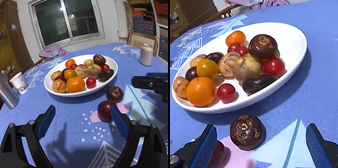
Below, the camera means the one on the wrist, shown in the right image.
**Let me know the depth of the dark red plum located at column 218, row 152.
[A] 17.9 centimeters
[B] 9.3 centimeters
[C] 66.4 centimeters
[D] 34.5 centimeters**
[A]

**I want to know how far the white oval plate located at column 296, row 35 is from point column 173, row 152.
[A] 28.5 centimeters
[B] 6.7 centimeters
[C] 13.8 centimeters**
[A]

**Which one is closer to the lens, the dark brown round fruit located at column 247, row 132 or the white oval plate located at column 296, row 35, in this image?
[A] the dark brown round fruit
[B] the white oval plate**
[A]

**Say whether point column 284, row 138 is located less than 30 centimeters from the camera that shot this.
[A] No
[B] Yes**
[B]

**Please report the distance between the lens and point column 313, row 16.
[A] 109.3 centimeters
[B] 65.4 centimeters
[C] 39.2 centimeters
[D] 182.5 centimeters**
[C]

